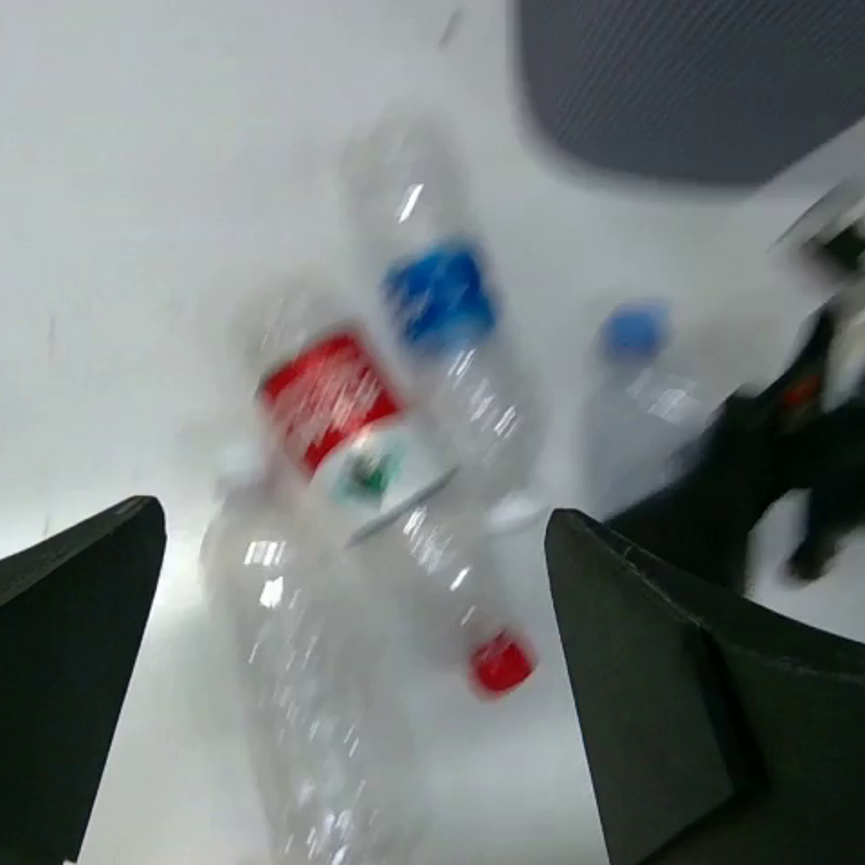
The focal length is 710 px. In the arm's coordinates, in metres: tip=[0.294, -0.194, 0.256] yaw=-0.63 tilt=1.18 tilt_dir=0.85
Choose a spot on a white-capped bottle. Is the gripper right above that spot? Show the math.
White-capped bottle: at (382, 485)
Going straight down, the gripper lands at: (272, 596)
Error right in the picture ≈ 0.044 m
Error up in the picture ≈ 0.047 m
Picture right, in the arm's axes = (cos(yaw), sin(yaw)) = (cos(-0.63), sin(-0.63)) = (0.808, -0.589)
Picture up, in the arm's axes = (-sin(yaw), cos(yaw)) = (0.589, 0.808)
Move = error right · picture right + error up · picture up = 0.044 · (0.808, -0.589) + 0.047 · (0.589, 0.808) = (0.063, 0.012) m
Target = tip + move = (0.294, -0.194) + (0.063, 0.012) = (0.357, -0.182) m
Length of the move = √(0.063² + 0.012²) = 0.064 m
Lined up (within 0.02 m)? 0.064 ≥ 0.02, so no
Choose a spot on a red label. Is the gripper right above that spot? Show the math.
Red label: at (330, 391)
Going straight down, the gripper lands at: (272, 596)
Error right in the picture ≈ 0.019 m
Error up in the picture ≈ 0.093 m
Picture right, in the arm's axes = (cos(yaw), sin(yaw)) = (cos(-0.63), sin(-0.63)) = (0.808, -0.589)
Picture up, in the arm's axes = (-sin(yaw), cos(yaw)) = (0.589, 0.808)
Move = error right · picture right + error up · picture up = 0.019 · (0.808, -0.589) + 0.093 · (0.589, 0.808) = (0.070, 0.064) m
Target = tip + move = (0.294, -0.194) + (0.070, 0.064) = (0.364, -0.130) m
Length of the move = √(0.070² + 0.064²) = 0.095 m
Lined up (within 0.02 m)? 0.095 ≥ 0.02, so no
